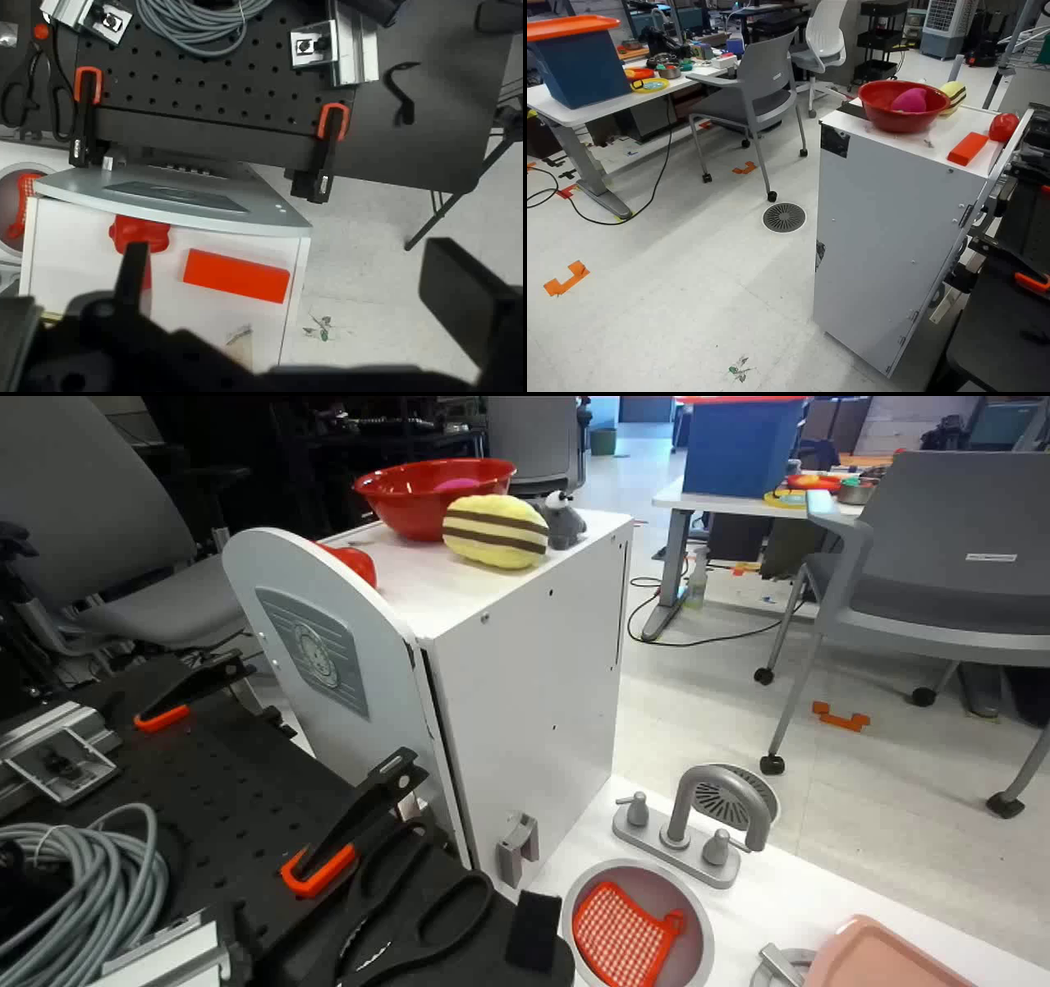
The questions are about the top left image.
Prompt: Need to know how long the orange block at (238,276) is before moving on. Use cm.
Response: 9.2 centimeters

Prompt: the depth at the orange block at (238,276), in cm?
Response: 43.8 centimeters

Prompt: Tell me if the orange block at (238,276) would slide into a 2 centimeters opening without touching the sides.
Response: no

